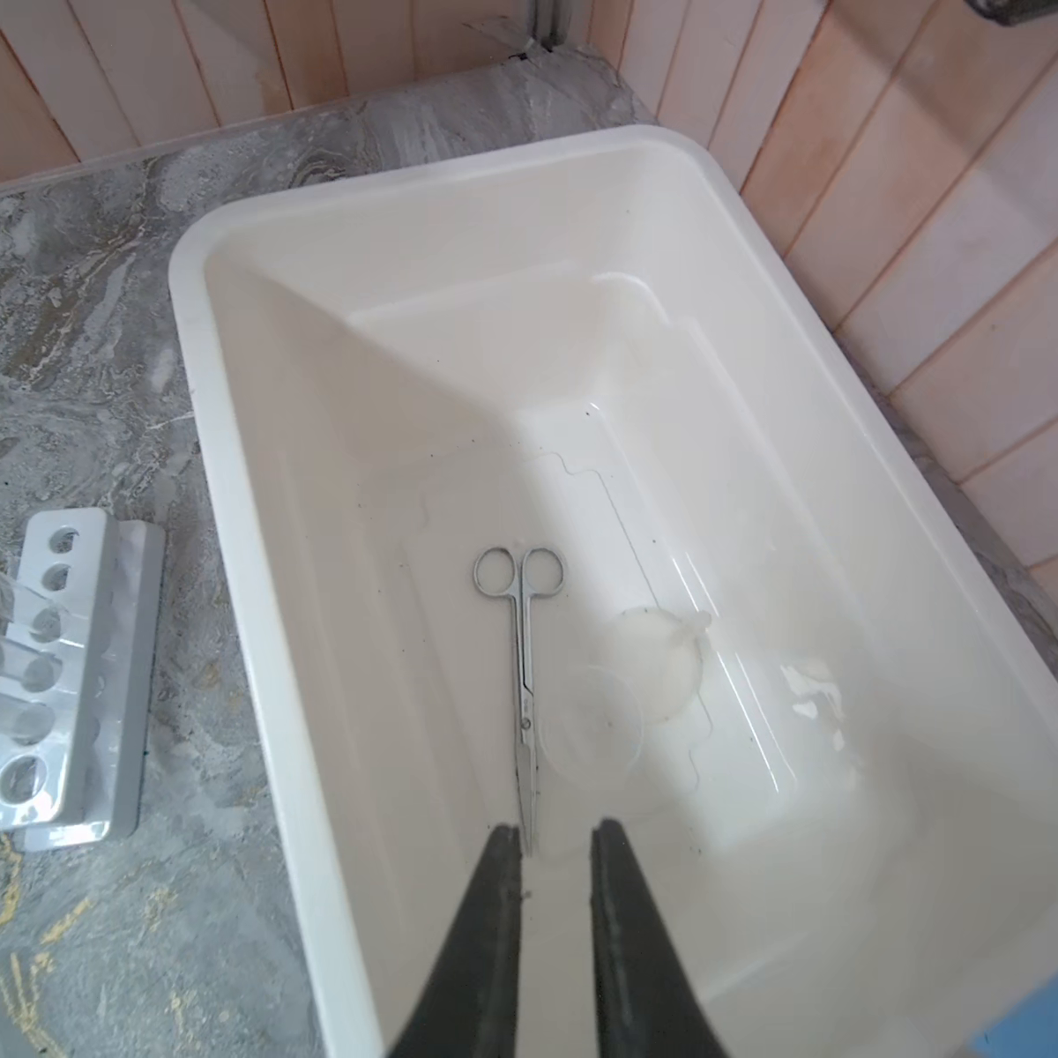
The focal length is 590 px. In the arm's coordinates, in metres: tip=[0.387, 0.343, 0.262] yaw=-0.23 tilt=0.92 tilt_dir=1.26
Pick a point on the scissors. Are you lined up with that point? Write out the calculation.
Scissors: pixel (522, 589)
Spot straight below the gripper: (497, 830)
Error right in the image ≈ 0.010 m
Error up in the image ≈ 0.125 m
Image right, in the arm's axes = (cos(yaw), sin(yaw)) = (cos(-0.23), sin(-0.23)) = (0.974, -0.228)
Image up, in the arm's axes = (-sin(yaw), cos(yaw)) = (0.228, 0.974)
Move = error right × image right + error up × image up = 0.010 × (0.974, -0.228) + 0.125 × (0.228, 0.974) = (0.038, 0.119) m
Goal = tip + move = (0.387, 0.343) + (0.038, 0.119) = (0.425, 0.462) m
Distance to move = √(0.038² + 0.119²) = 0.125 m
Lined up (within 0.02 m)? 0.125 ≥ 0.02, so no
